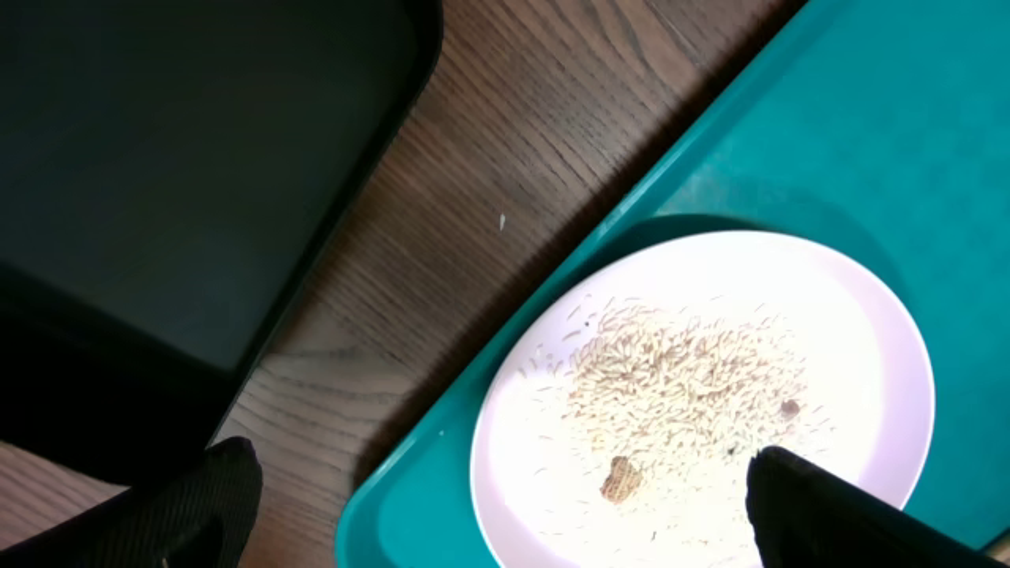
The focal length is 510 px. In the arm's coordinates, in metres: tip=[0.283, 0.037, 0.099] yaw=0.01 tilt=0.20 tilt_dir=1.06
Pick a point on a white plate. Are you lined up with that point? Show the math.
White plate: at (742, 265)
Spot straight below the gripper: (476, 294)
Gap right in the image ≈ 0.099 m
Gap up in the image ≈ 0.013 m
Image right, in the arm's axes = (cos(yaw), sin(yaw)) = (cos(0.01), sin(0.01)) = (1.000, 0.010)
Image up, in the arm's axes = (-sin(yaw), cos(yaw)) = (-0.010, 1.000)
Move = gap right × image right + gap up × image up = 0.099 × (1.000, 0.010) + 0.013 × (-0.010, 1.000) = (0.099, 0.014) m
Target = tip + move = (0.283, 0.037) + (0.099, 0.014) = (0.382, 0.051) m
Length of the move = √(0.099² + 0.014²) = 0.100 m
Lined up (within 0.02 m)? 0.100 ≥ 0.02, so no
